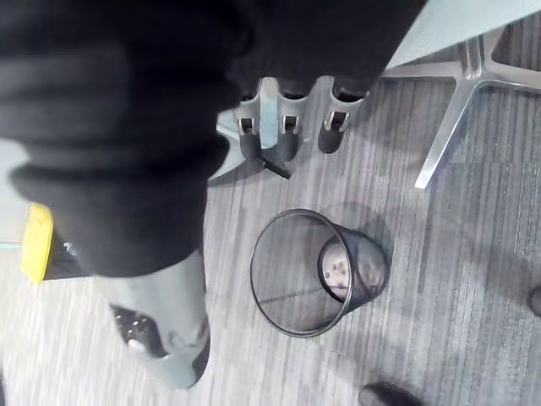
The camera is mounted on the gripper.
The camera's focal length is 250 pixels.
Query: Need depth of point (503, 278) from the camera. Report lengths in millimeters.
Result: 447
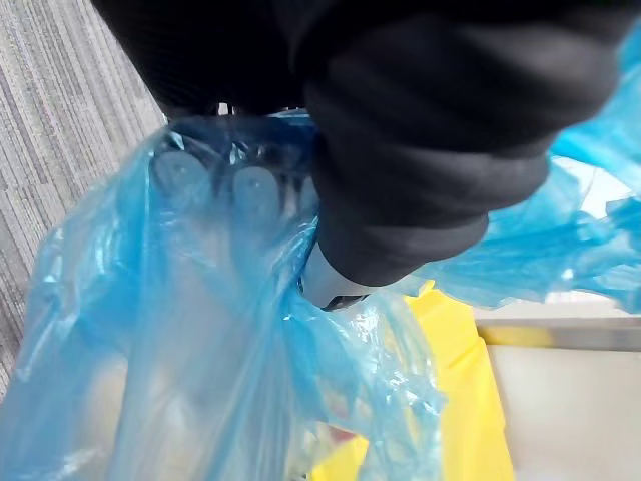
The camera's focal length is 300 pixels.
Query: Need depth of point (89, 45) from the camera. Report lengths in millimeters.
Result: 543
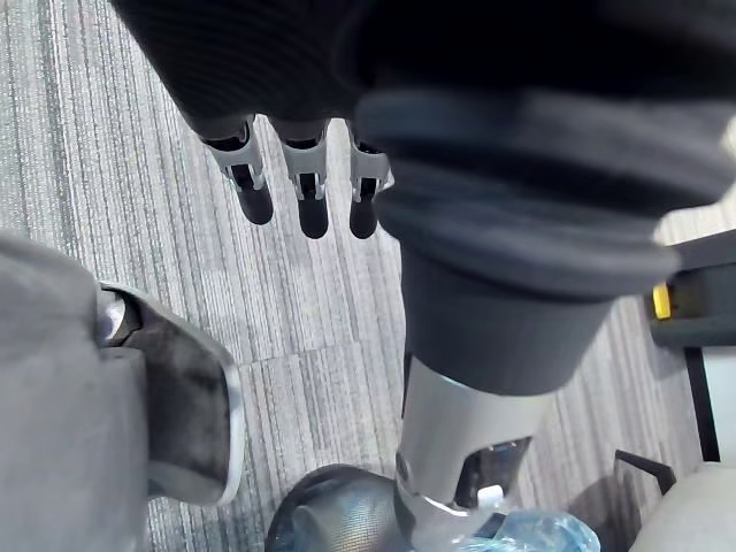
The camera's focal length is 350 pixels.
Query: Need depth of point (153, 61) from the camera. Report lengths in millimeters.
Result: 65
